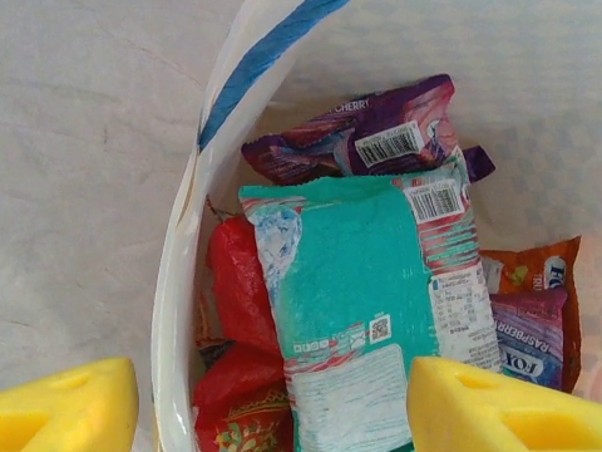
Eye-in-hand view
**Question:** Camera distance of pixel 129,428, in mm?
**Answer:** 91 millimeters

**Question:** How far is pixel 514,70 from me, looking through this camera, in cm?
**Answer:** 24 centimeters

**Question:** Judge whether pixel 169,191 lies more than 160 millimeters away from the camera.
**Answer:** yes

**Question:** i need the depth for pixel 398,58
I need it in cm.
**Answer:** 24 centimeters

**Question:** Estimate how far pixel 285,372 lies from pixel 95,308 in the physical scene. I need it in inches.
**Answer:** 7 inches

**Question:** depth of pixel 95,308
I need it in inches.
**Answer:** 13 inches

